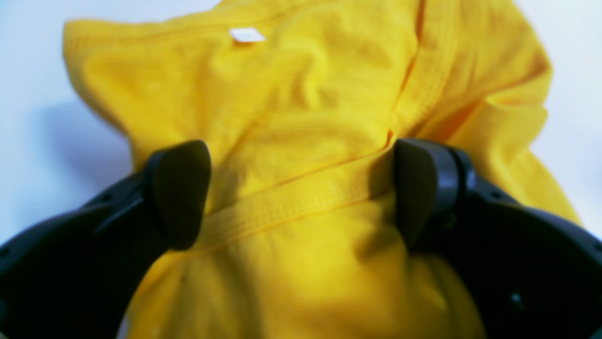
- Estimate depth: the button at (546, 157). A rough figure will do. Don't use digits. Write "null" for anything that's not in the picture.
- null
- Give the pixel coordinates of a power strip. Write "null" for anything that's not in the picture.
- null
- camera to the T-shirt at (301, 118) distance pls
A rough figure will do. Don't use digits. Write "null" for anything that's not in the picture.
- ten centimetres
